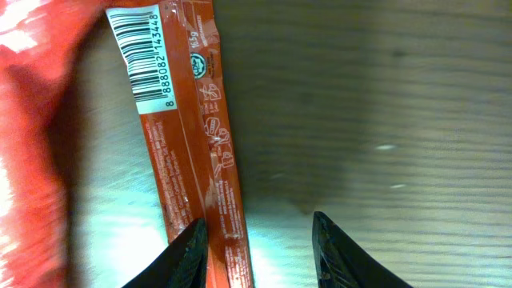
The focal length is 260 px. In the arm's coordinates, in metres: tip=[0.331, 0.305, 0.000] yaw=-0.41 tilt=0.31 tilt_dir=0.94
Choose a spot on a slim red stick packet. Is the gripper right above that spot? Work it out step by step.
Slim red stick packet: pixel (198, 189)
Spot straight below the gripper: (251, 226)
Error right in the picture ~ -0.021 m
Error up in the picture ~ 0.017 m
Picture right, in the arm's axes = (cos(yaw), sin(yaw)) = (cos(-0.41), sin(-0.41)) = (0.917, -0.399)
Picture up, in the arm's axes = (-sin(yaw), cos(yaw)) = (0.399, 0.917)
Move = error right * picture right + error up * picture up = -0.021 * (0.917, -0.399) + 0.017 * (0.399, 0.917) = (-0.012, 0.024) m
New position = tip + move = (0.331, 0.305) + (-0.012, 0.024) = (0.319, 0.329) m
Length of the move = sqrt((-0.012)**2 + 0.024**2) = 0.027 m
Lined up (within 0.02 m)? 0.027 >= 0.02, so no
